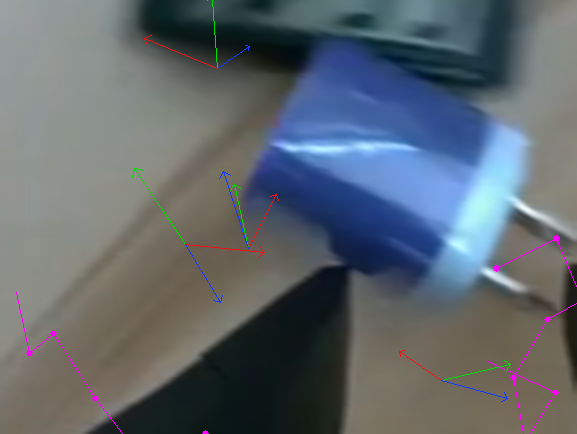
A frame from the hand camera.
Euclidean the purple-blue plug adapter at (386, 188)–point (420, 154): 0.7 centimeters.
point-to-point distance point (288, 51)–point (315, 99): 1.7 centimeters.
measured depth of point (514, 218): 12.8 centimeters.
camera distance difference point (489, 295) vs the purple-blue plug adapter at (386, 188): 2.6 centimeters.
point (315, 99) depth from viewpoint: 10.6 centimeters.
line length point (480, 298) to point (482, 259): 2.8 centimeters.
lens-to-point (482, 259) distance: 10.2 centimeters.
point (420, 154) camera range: 10.2 centimeters.
